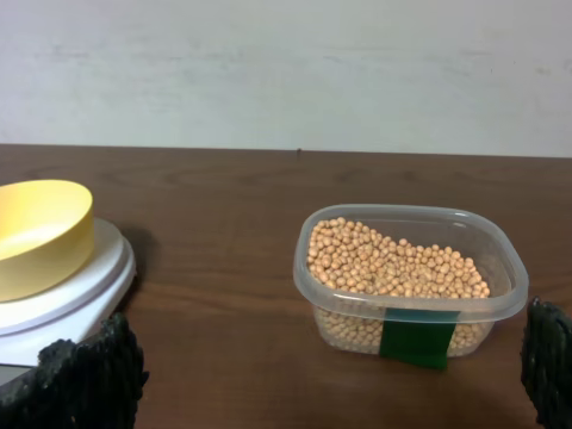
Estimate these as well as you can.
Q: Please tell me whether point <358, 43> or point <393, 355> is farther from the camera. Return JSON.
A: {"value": "point <358, 43>"}
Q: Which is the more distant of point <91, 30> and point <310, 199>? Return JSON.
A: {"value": "point <91, 30>"}
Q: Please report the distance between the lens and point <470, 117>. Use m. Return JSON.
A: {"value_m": 0.560}
